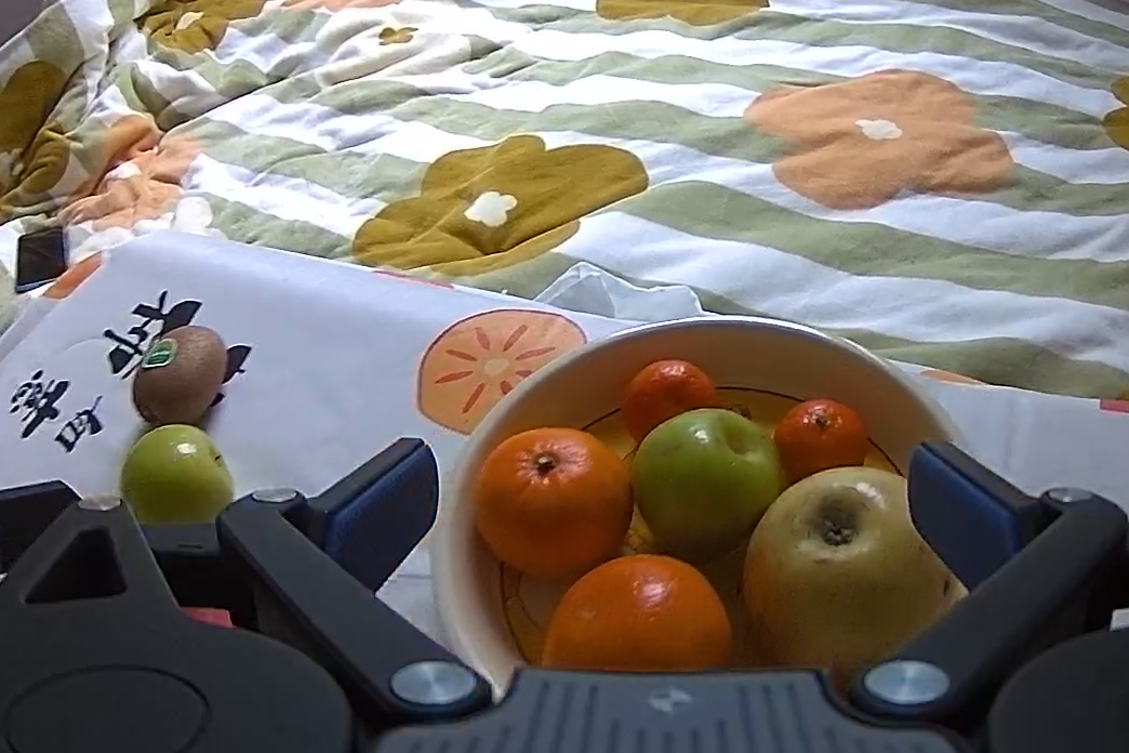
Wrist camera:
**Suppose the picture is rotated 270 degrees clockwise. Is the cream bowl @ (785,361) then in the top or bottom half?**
top

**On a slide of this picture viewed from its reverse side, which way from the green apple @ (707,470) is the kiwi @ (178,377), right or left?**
right

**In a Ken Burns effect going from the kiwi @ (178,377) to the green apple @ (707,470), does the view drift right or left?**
right

